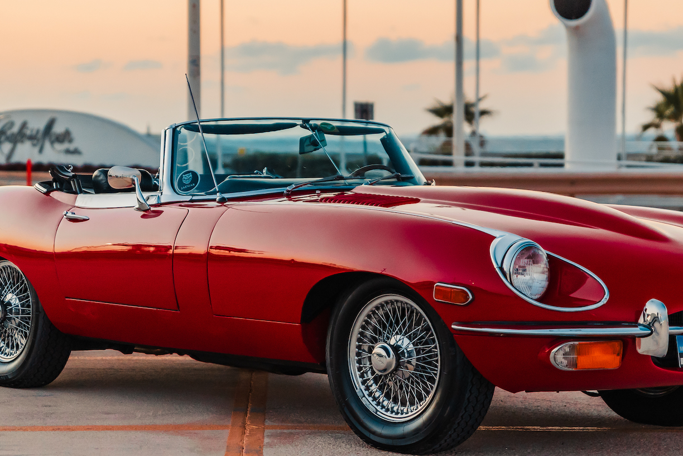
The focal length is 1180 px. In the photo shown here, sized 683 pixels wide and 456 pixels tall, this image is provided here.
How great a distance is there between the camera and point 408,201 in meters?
5.16

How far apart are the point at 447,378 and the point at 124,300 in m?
1.91

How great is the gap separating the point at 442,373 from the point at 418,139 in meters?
40.4

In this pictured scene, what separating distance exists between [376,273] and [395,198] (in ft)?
2.23

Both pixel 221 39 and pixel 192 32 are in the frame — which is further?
pixel 221 39

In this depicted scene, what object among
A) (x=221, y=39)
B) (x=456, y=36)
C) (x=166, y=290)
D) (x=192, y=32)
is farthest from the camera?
(x=221, y=39)

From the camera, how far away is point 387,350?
4.70 m

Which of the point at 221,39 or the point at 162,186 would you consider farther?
the point at 221,39

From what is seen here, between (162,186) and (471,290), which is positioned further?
(162,186)

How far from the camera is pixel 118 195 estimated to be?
6.04 metres

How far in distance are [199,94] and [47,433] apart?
16.5 m

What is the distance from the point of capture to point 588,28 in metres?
21.7

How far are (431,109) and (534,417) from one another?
2121 inches

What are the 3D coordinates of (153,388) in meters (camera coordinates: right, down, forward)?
(-1.00, 0.85, 6.30)

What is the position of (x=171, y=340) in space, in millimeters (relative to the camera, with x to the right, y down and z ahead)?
(-805, 533, 5621)

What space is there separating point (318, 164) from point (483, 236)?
157 cm

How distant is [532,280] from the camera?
14.6ft

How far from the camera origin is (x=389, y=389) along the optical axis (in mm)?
4782

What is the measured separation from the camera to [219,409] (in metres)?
5.69

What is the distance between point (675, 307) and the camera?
4.46 meters

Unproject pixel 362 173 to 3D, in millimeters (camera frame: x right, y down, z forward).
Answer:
(107, -277, 6020)

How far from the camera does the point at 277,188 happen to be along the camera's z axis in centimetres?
572

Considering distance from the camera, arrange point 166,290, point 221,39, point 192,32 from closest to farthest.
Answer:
1. point 166,290
2. point 192,32
3. point 221,39
